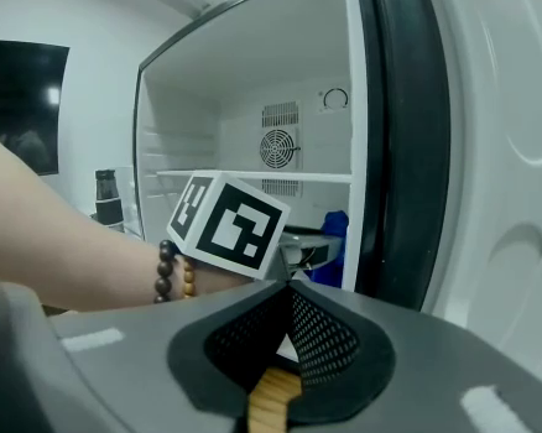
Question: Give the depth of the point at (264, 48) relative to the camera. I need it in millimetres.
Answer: 212 millimetres

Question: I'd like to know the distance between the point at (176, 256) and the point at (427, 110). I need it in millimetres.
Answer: 197 millimetres

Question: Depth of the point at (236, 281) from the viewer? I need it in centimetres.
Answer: 15.5 centimetres

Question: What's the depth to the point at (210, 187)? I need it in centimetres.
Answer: 13.0 centimetres

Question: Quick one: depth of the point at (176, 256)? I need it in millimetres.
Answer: 159 millimetres

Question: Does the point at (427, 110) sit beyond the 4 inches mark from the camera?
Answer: No

